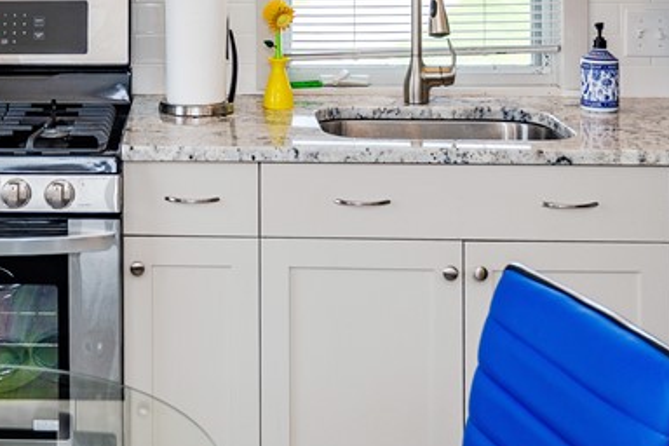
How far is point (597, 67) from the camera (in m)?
2.891
